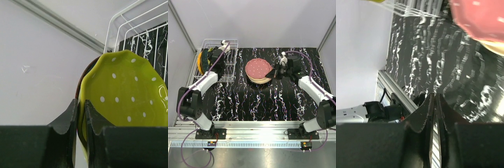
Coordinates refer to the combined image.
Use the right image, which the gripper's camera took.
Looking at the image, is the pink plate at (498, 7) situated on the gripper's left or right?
right
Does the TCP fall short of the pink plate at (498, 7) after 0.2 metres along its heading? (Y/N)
N
